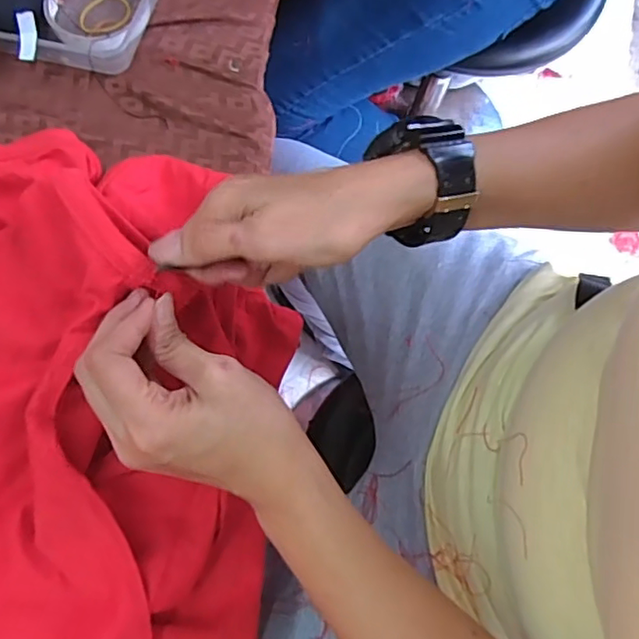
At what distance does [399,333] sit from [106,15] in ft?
1.227

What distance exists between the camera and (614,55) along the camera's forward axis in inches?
48.86

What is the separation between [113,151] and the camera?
434mm

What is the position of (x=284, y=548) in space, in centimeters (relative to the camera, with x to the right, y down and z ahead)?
(-1.8, 11.7, 29.7)

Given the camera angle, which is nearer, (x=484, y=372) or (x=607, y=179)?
(x=607, y=179)

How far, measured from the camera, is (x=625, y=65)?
1244mm

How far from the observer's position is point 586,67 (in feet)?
3.961

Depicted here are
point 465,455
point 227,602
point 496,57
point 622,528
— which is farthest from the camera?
point 496,57

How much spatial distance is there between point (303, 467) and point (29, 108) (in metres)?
0.361

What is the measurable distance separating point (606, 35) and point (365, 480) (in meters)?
1.214

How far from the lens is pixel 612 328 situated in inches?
13.71

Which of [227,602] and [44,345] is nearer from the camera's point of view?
[44,345]

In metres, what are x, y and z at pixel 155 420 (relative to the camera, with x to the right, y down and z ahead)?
(-0.076, 0.047, 0.262)

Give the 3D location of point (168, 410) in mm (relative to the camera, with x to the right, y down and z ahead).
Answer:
(-72, 43, 267)

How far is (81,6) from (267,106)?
0.614ft

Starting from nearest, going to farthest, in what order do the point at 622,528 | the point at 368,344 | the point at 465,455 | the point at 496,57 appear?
the point at 622,528 < the point at 465,455 < the point at 368,344 < the point at 496,57

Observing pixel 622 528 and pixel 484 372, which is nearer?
pixel 622 528

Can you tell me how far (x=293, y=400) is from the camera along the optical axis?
1.040 meters

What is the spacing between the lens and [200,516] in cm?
36.1

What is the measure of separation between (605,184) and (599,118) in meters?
0.047

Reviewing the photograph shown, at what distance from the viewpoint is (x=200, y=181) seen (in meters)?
0.367

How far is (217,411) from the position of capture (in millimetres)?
276

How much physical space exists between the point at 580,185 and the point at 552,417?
0.435 feet
